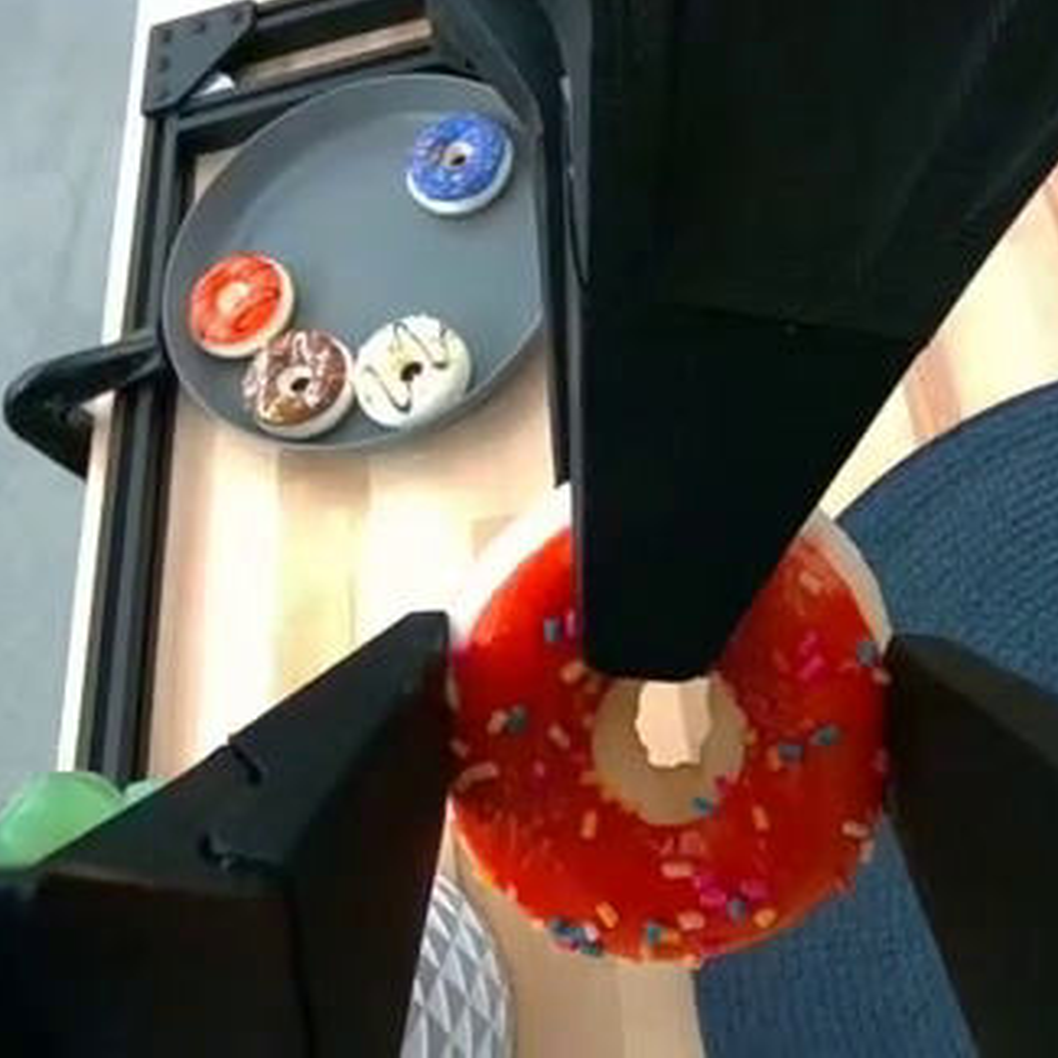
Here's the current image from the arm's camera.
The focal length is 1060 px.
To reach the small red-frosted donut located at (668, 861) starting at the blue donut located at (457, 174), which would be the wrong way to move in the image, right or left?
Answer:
left
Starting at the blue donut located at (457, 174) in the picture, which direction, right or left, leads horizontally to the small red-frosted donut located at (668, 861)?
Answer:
right
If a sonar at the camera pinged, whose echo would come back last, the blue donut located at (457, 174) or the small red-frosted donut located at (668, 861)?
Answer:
the blue donut
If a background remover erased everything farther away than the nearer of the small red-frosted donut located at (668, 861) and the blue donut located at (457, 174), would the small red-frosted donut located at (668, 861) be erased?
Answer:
no
